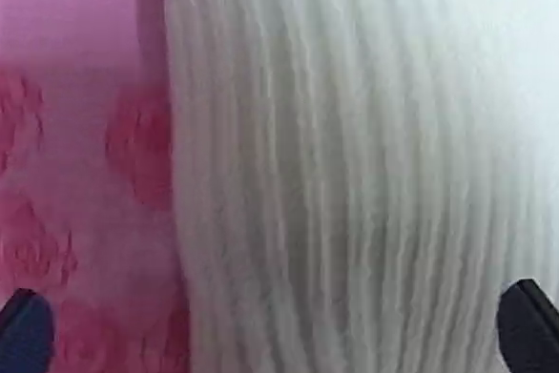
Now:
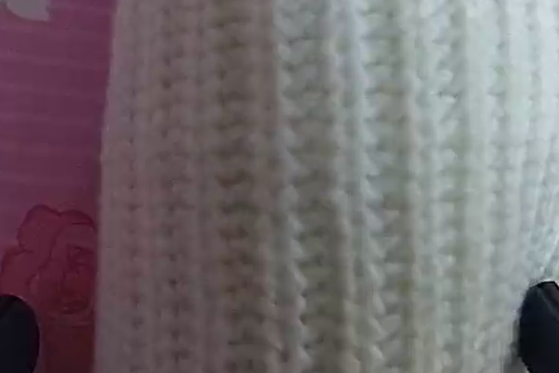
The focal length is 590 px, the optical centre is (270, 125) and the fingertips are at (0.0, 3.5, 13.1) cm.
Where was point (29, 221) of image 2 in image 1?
[122, 96]
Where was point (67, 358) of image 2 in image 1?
[155, 189]
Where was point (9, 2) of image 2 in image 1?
out of view
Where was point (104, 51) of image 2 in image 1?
[161, 10]
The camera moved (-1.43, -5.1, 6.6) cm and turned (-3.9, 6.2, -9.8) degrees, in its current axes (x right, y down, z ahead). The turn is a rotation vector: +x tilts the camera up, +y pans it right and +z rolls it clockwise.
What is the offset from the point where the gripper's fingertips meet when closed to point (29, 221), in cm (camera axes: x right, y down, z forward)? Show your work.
In image 1: (122, 96)
Lens distortion: noticeable, but triangulation still works here
Corrected for the turn = (122, 96) rotated by (3.9, -6.2, 9.8) degrees = (62, 23)
Disparity in y = 23 - 221 = -198 px
Pixels from centre = 23 - 125 = -102 px
Depth = (focal length * move down - pixels from centre * move ahead) / disparity = (590 * (-5.1) - (-102) * 6.6) / (-198) = (-3009 - (-673.2)) / (-198) = -2335.8 / (-198) = 11.8 cm
Right of the camera ≈ -5.2 cm
Down from the camera ≈ 2.1 cm
From the fingertips = (right, down, depth) - fingertips = (-5.2, 2.1, 11.8) - (0.0, 3.5, 13.1) = (-5.2, -1.4, -1.3) cm
Would closing now pinch that exact spot? no
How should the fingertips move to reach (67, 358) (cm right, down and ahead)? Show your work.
In image 1: (155, 189)
Lens distortion: too large to triangulate
Estimated depth ≈ 12.1 cm
Right of the camera ≈ -4.6 cm
Down from the camera ≈ 5.3 cm
From the fingertips = (right, down, depth) - fingertips = (-4.6, 5.3, 12.1) - (0.0, 3.5, 13.1) = (-4.6, 1.8, -1.0) cm
Would closing now pinch that exact spot? maybe
